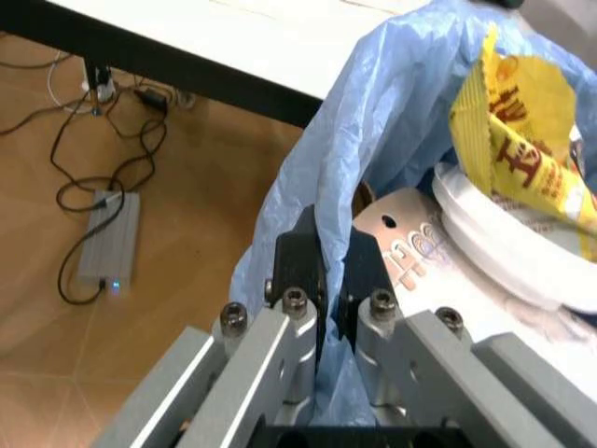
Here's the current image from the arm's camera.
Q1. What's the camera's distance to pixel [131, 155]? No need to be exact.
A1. 116 cm.

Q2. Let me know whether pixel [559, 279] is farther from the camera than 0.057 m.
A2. yes

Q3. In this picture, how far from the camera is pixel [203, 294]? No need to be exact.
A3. It's about 98 cm away.

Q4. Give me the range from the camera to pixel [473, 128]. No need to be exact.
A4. Looks like 13 cm.

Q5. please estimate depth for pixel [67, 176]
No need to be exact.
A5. About 103 cm from the camera.

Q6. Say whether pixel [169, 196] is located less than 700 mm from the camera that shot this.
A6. no

